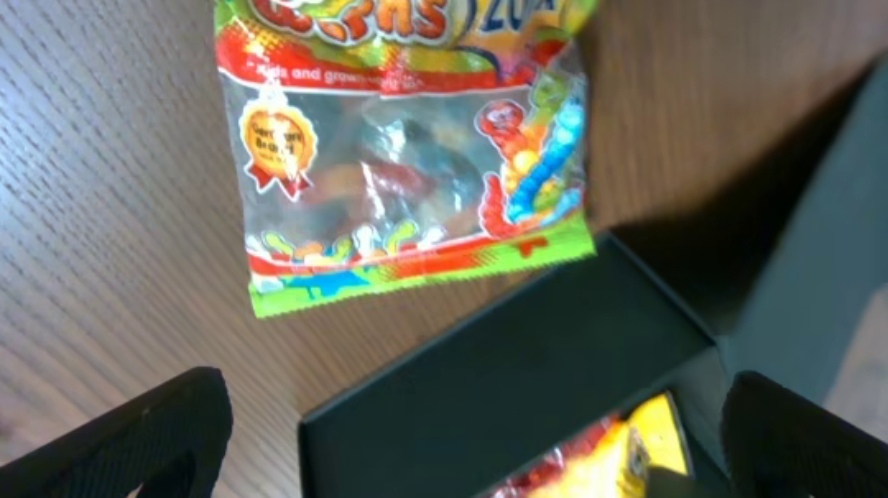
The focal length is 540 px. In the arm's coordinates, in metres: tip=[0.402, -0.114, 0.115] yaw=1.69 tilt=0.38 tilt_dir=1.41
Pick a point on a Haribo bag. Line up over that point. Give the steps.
Haribo bag: at (398, 18)
Spot straight below the gripper: (363, 169)
Error right in the image ≈ 0.014 m
Error up in the image ≈ 0.047 m
Image right, in the arm's axes = (cos(yaw), sin(yaw)) = (cos(1.69), sin(1.69)) = (-0.119, 0.993)
Image up, in the arm's axes = (-sin(yaw), cos(yaw)) = (-0.993, -0.119)
Move = error right * image right + error up * image up = 0.014 * (-0.119, 0.993) + 0.047 * (-0.993, -0.119) = (-0.048, 0.008) m
Goal = tip + move = (0.402, -0.114) + (-0.048, 0.008) = (0.354, -0.106) m
Distance to move = sqrt((-0.048)^2 + 0.008^2) = 0.049 m
Lined up already (within 0.02 m)? 0.049 >= 0.02, so no
